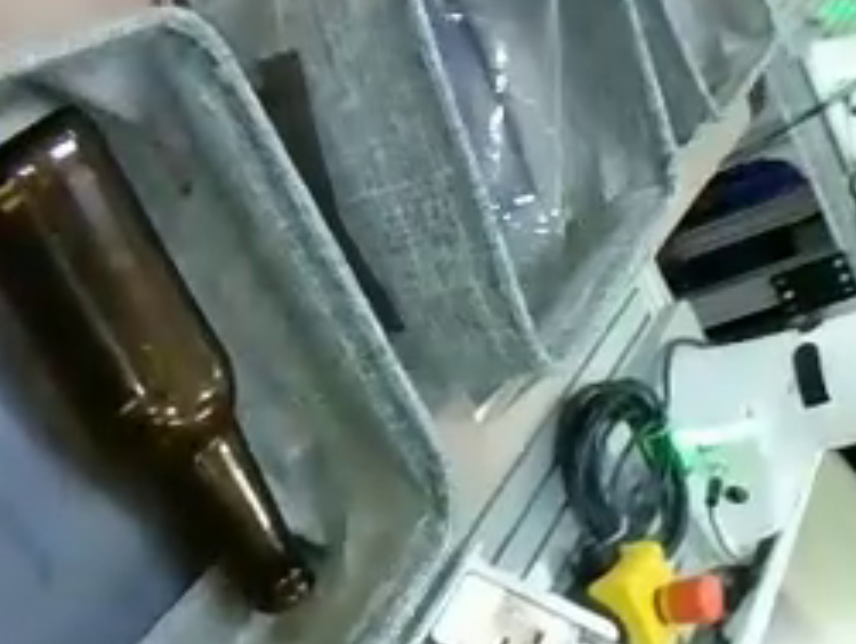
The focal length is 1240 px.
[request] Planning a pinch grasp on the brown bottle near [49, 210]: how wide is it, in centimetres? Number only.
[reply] 5.1
